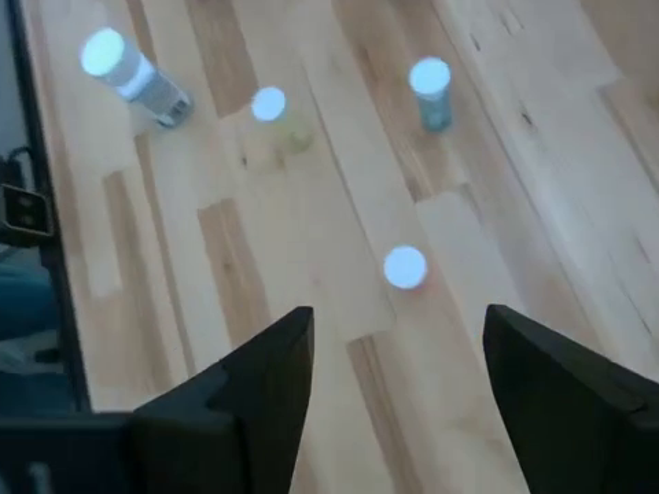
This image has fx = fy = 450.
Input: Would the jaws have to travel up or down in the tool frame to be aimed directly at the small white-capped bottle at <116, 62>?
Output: The gripper should go up.
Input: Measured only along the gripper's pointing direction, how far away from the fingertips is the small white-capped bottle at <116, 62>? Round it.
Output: 27 cm in the pointing direction.
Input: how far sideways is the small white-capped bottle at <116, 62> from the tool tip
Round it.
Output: Probably 20 cm to the left.
